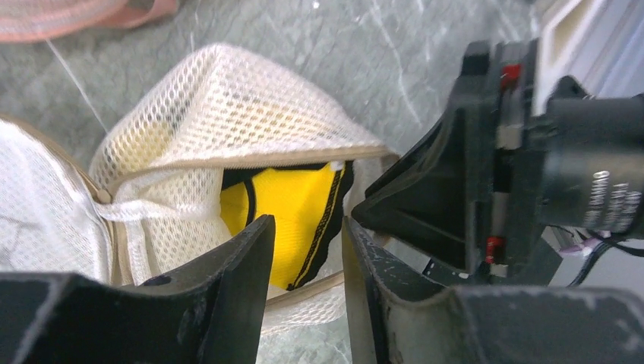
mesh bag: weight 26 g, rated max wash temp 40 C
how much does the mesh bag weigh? The mesh bag weighs 26 g.
Camera-to-surface at (583, 172) range (centimeters)? Use a full sentence. From where the picture was taken, the surface at (583, 172) is about 12.3 cm away.
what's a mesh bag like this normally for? protecting clothes in the wash
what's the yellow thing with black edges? It looks like a piece of yellow fabric with black trim, lying inside the bag.
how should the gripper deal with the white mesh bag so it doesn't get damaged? Pinch it gently and avoid snagging or tugging hard on the mesh.
camera to the spot at (292, 205) distance pls
(Unit: centimeters) Use a full sentence. The distance between the lens and the spot at (292, 205) is 18.8 cm.
